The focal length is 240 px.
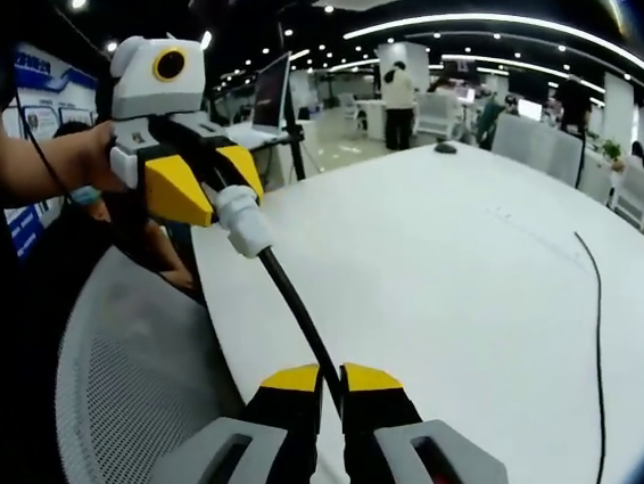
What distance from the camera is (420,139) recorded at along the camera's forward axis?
9.841ft

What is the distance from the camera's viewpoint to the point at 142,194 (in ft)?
0.34

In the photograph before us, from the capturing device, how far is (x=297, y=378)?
0.08 metres

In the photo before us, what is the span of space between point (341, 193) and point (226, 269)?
337 millimetres

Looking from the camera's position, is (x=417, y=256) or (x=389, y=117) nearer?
(x=417, y=256)

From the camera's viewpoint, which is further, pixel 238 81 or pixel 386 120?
pixel 238 81

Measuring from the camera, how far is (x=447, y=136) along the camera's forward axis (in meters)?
2.42

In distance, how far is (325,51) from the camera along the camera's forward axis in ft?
15.32

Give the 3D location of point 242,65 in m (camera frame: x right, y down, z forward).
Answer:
(-1.930, -4.344, 4.518)

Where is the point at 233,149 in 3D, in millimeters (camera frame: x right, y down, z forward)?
(-54, -57, 133)

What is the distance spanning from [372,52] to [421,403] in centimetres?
668.5

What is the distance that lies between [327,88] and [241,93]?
6.756 feet

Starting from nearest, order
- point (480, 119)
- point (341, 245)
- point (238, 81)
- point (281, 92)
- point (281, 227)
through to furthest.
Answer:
point (341, 245) < point (281, 227) < point (281, 92) < point (480, 119) < point (238, 81)

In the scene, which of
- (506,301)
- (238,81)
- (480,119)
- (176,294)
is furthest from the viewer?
(238,81)

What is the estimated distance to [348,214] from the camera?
1.639ft

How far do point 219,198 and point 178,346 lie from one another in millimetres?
255

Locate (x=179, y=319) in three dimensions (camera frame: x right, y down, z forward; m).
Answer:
(-0.203, 0.109, 0.287)

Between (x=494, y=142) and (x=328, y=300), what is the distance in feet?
3.67

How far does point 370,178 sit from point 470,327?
51.0 centimetres

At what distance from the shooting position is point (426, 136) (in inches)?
112.31

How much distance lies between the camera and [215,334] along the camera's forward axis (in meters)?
0.29

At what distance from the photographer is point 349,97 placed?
424.4 centimetres

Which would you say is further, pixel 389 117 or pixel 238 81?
pixel 238 81
